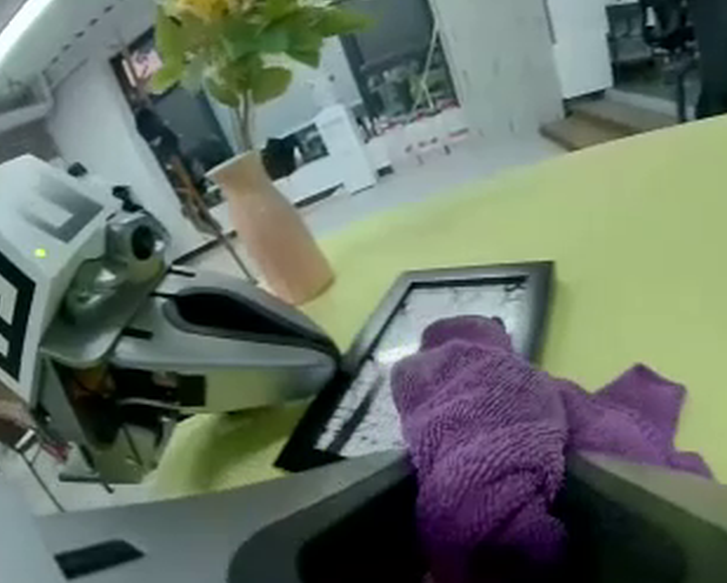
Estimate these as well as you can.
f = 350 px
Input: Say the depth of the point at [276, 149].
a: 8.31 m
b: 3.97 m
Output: b: 3.97 m
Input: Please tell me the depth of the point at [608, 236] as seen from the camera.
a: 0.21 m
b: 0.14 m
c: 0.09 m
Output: a: 0.21 m
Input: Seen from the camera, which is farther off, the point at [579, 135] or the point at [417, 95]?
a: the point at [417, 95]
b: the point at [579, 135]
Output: a: the point at [417, 95]
